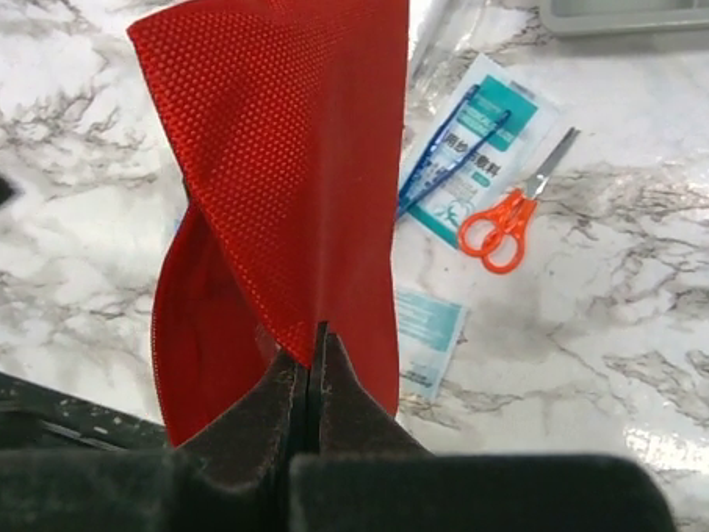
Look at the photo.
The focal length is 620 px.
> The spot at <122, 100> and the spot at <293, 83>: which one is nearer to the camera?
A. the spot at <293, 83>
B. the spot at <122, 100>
A
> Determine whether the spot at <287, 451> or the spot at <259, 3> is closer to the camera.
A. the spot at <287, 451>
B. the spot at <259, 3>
A
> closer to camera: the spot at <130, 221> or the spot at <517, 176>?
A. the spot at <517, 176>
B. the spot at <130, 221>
A
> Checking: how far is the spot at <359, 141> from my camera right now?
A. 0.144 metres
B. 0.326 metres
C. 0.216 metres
A
